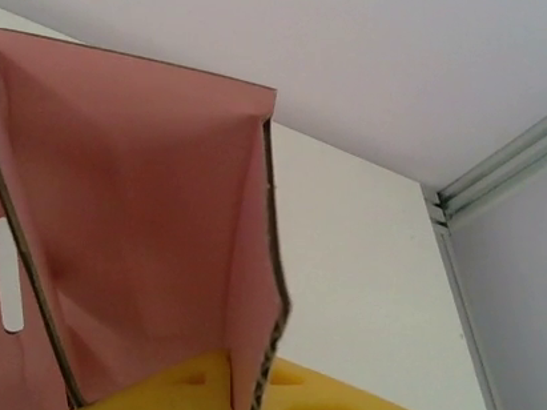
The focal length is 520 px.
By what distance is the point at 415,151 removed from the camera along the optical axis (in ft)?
2.10

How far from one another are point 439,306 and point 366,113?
0.22 m

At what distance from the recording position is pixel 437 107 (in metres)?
0.58

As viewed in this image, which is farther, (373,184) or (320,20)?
(373,184)

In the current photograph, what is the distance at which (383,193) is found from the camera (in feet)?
1.95

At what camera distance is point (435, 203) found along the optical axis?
0.70 meters

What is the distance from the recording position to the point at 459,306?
61.2 cm

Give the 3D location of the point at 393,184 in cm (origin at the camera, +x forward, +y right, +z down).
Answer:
(61.5, 13.8, -2.5)

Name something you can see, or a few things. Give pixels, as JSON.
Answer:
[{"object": "paper box", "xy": [137, 218]}]

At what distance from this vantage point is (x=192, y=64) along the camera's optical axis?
0.51 m

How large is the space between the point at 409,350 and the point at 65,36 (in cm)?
41.8

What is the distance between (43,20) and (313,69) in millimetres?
263

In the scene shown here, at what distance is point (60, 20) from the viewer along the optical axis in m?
0.45

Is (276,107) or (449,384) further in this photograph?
(276,107)

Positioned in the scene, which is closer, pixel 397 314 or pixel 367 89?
pixel 397 314

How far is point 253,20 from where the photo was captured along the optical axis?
18.55 inches

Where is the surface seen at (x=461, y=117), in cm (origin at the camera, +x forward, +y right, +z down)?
(59.8, 21.1, -9.9)
